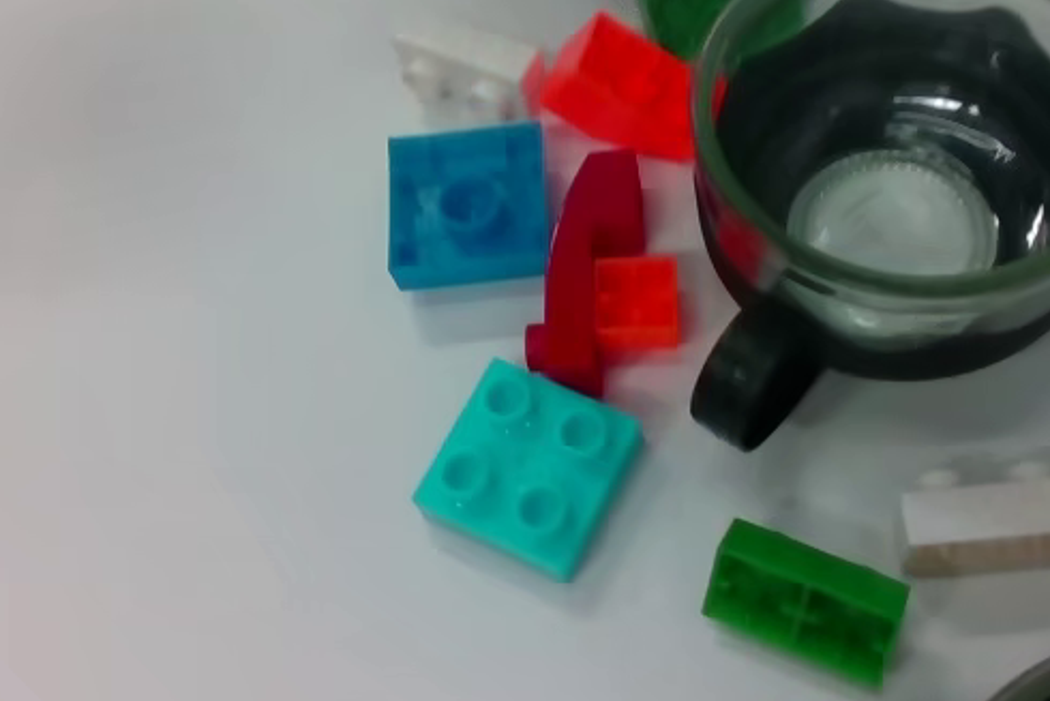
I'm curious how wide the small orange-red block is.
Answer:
around 15mm
